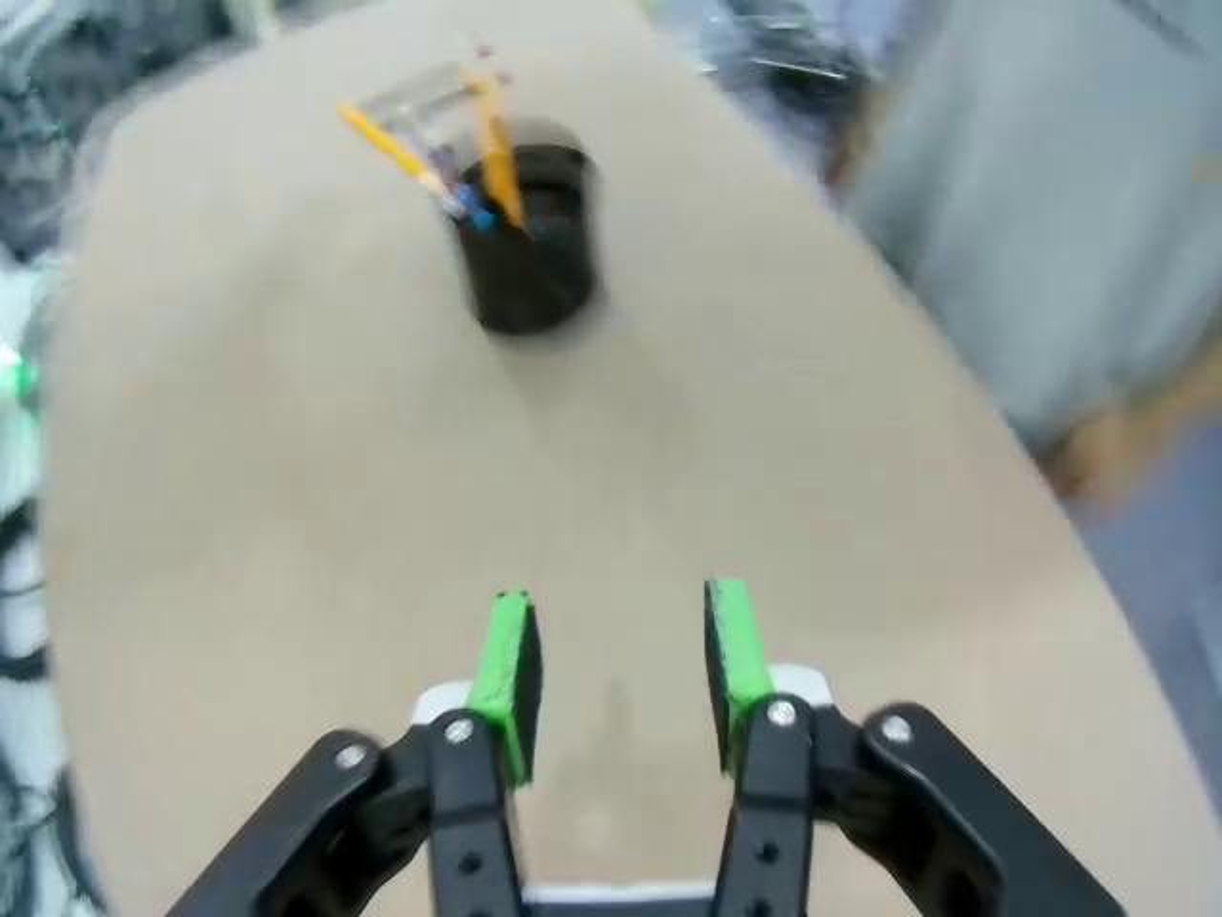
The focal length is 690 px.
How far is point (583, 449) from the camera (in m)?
0.36
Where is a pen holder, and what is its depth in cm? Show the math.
Position in the image: (531, 272)
Opposite edges: (460, 244), (589, 234)
Size in the image = sqrt((589 - 460)^2 + (244 - 234)^2) = 129 px
True size ≈ 6.9 cm
Depth = focal length * true size / size in the image = 690 * 6.9 / 129 = 36.9 cm
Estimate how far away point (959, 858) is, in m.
0.08
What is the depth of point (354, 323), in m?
0.41
